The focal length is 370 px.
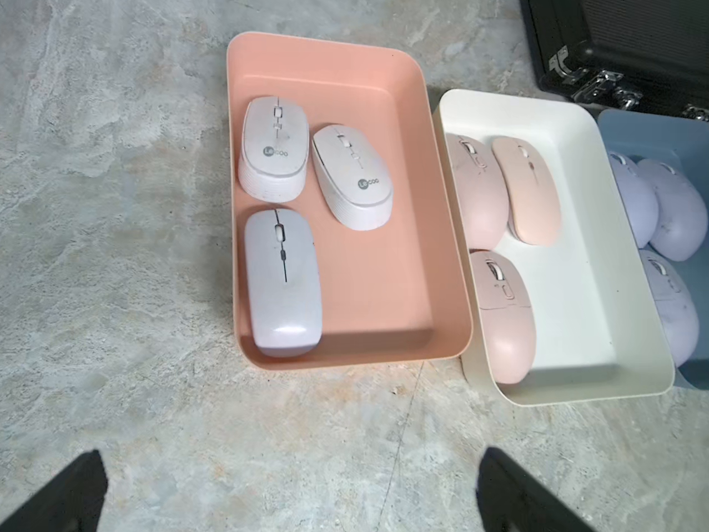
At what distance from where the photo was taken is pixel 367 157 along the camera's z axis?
1.079 feet

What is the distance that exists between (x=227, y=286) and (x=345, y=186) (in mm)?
125

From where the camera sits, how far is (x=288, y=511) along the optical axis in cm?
26.5

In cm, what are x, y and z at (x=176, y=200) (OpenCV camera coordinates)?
(-14.9, -5.0, 28.6)

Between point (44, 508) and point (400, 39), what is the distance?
0.470 meters

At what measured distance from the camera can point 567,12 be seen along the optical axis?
1.486ft

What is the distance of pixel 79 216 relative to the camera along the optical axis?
0.255 meters

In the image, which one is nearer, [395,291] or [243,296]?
[243,296]

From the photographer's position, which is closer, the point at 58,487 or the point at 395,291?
the point at 58,487

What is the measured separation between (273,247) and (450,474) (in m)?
0.218

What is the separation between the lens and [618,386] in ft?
1.271

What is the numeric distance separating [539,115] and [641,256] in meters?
0.165

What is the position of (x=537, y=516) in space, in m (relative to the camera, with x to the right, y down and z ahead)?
(0.034, 0.044, 0.080)

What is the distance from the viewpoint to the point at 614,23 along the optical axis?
0.453 meters

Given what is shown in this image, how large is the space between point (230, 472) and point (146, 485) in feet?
0.184

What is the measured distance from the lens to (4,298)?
22.4cm

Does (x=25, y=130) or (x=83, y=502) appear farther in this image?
(x=25, y=130)

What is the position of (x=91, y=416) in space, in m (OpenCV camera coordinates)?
(-0.179, 0.096, 0.229)

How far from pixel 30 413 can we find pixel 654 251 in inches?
23.42

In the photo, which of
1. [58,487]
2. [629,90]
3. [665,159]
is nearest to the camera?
[58,487]

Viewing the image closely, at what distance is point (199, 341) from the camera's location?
0.268 meters

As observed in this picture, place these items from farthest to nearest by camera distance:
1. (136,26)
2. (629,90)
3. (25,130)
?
(629,90), (136,26), (25,130)

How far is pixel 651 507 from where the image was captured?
379 mm
